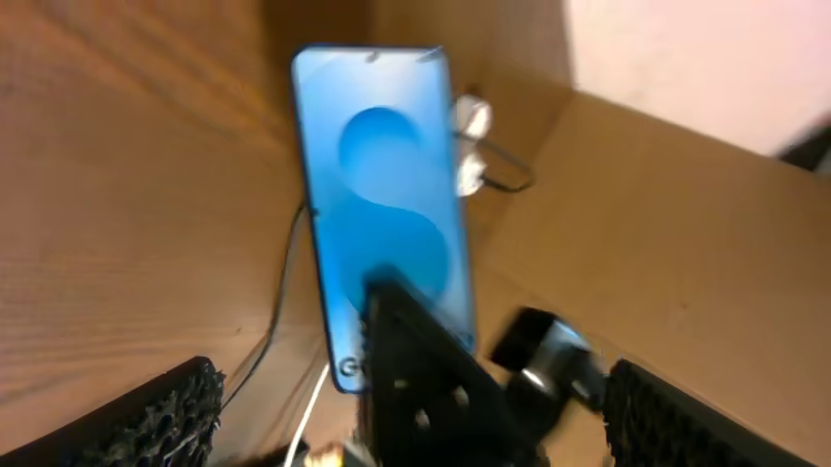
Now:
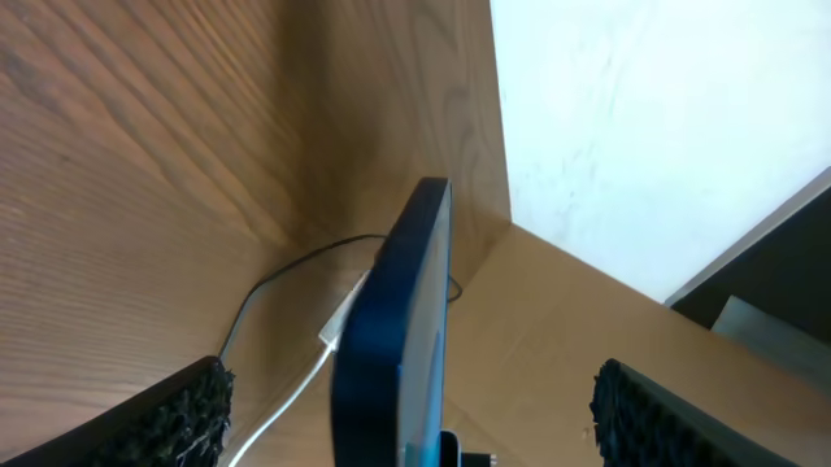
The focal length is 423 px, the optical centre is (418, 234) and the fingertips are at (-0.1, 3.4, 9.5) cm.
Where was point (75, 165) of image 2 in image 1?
[28, 95]
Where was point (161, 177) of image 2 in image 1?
[144, 94]
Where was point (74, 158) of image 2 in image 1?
[22, 87]
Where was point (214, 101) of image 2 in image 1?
out of view
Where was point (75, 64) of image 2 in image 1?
out of view
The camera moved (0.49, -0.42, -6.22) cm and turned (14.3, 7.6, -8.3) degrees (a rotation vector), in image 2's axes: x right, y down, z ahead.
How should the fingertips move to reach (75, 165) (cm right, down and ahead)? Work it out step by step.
Match in image 1: (28, 95)
Lens distortion: small
Without the rotation = (28, 95) rotated by (-14.3, -7.6, 8.3) degrees = (-37, 133)
Shift in x = -37 - 75 = -112 px
Pixels from centre = -37 - 418 = -455 px
Depth = (focal length * move right - pixels from centre * move ahead) / shift = (423 * 0.49 - (-455) * (-6.22)) / (-112) = (207.27 - 2830.1) / (-112) = -2622.83 / (-112) = 23.4 cm
Right of the camera ≈ -19.2 cm
Down from the camera ≈ -3.9 cm
From the fingertips = (right, down, depth) - fingertips = (-19.2, -3.9, 23.4) - (-0.1, 3.4, 9.5) = (-19.1, -7.3, 13.9) cm
If I closed now, would that point be between the fingertips? no
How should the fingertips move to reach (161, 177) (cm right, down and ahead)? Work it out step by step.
Match in image 1: (144, 94)
Lens distortion: small
Without the rotation = (144, 94) rotated by (-14.3, -7.6, 8.3) degrees = (95, 154)
Shift in x = 95 - 161 = -66 px
Pixels from centre = 95 - 418 = -323 px
Depth = (focal length * move right - pixels from centre * move ahead) / shift = (423 * 0.49 - (-323) * (-6.22)) / (-66) = (207.27 - 2009.06) / (-66) = -1801.79 / (-66) = 27.3 cm
Right of the camera ≈ -16.8 cm
Down from the camera ≈ -3.7 cm
From the fingertips = (right, down, depth) - fingertips = (-16.8, -3.7, 27.3) - (-0.1, 3.4, 9.5) = (-16.7, -7.1, 17.8) cm
If I closed now, would that point be between the fingertips? no
